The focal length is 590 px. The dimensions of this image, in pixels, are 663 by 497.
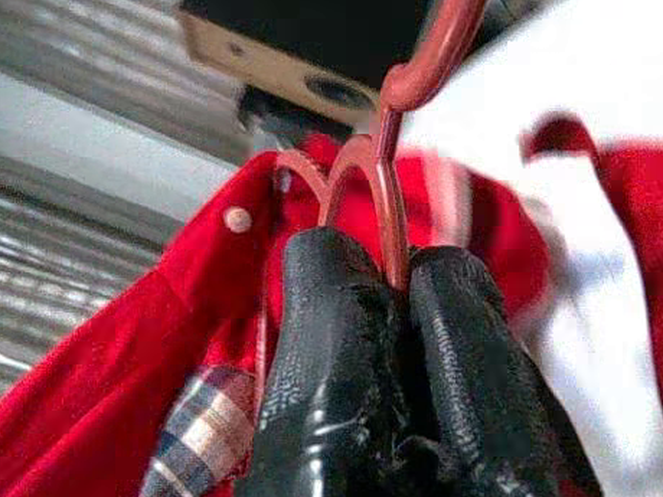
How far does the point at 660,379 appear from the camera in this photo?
0.19 meters

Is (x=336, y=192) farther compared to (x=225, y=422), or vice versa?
(x=225, y=422)

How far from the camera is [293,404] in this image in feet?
0.20

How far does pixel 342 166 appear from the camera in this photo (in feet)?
0.40

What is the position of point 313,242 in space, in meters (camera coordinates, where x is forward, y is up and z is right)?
(0.089, 0.001, -0.003)

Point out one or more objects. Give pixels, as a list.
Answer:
- clear red plastic hanger [460,2]

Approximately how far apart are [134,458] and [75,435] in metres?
0.02

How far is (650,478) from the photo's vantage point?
17.7cm

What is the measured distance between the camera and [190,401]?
22.8 cm

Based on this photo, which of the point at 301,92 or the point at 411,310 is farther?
the point at 301,92

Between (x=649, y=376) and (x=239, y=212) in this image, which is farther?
(x=239, y=212)

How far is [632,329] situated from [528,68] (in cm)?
28.2

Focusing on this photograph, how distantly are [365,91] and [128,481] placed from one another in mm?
683

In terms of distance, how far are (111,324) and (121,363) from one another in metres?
0.02

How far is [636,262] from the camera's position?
0.678 ft

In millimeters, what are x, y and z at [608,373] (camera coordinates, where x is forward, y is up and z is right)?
(197, -43, 95)

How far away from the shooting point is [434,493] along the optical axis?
6.0 centimetres

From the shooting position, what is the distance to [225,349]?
0.24 meters
